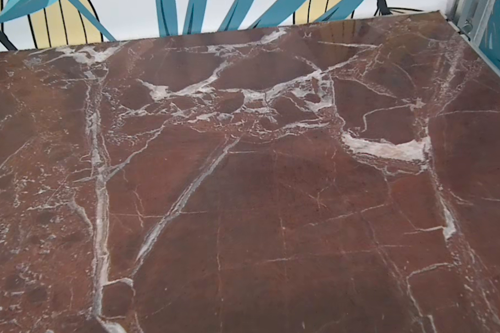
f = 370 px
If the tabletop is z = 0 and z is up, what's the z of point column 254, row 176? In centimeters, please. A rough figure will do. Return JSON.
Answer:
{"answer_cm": 0}
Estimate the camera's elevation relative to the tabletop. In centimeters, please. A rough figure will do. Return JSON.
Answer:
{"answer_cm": 19}
